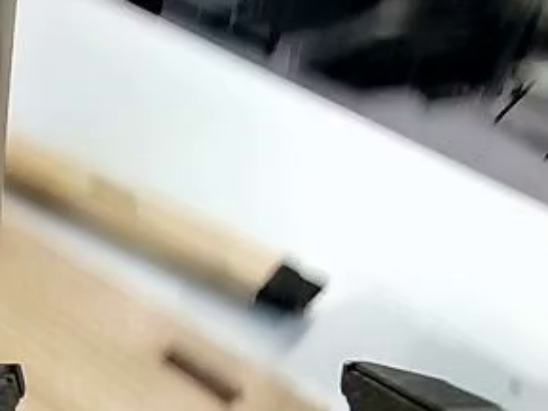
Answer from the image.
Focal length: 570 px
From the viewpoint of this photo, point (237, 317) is 28.5 cm away.
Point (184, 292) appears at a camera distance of 28.7 cm.
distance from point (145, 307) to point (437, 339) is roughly 17.5 cm
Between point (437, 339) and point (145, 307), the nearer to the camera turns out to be point (145, 307).
